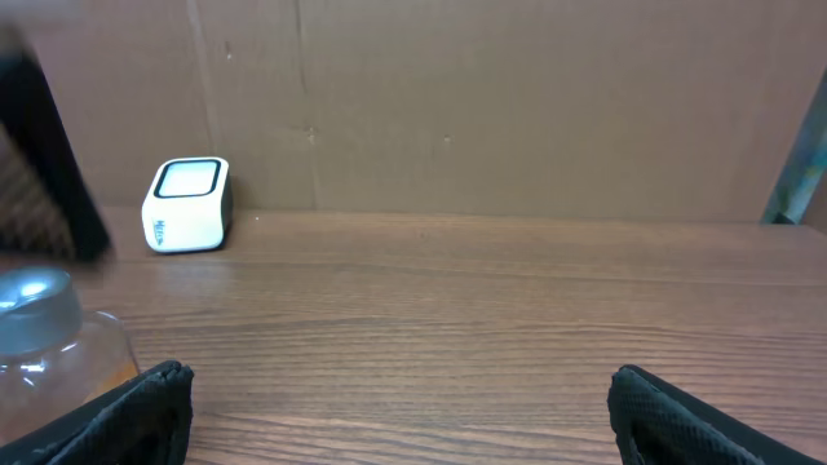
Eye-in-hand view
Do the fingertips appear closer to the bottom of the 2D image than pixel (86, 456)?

no

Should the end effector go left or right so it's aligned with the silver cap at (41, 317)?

left

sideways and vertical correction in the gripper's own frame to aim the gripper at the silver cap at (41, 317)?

left by 14.7 cm / down by 2.9 cm

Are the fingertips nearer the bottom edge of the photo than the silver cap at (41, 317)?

yes

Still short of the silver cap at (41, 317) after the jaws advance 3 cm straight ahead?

yes

